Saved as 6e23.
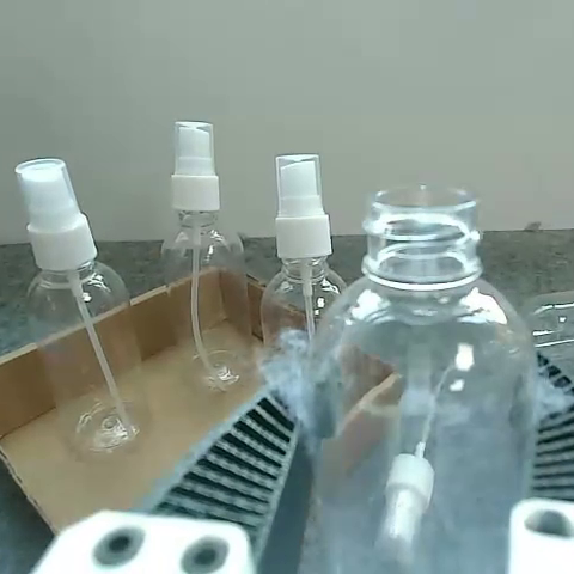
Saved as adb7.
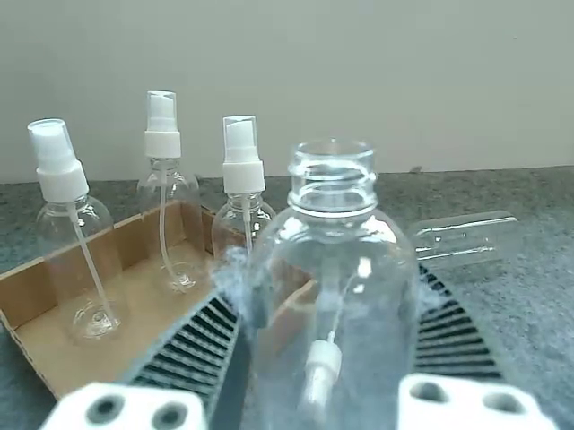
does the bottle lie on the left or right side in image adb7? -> left
